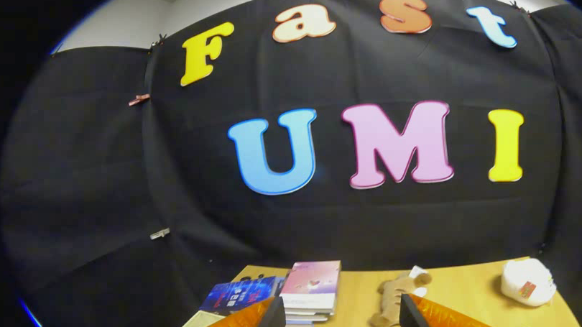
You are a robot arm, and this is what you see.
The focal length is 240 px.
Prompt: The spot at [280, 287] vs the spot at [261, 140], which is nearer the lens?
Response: the spot at [280, 287]

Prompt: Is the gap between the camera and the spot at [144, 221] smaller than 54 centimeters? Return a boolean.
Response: false

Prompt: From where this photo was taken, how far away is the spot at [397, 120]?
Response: 69.1 centimeters

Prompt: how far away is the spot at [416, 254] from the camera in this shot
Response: 70.7 centimeters

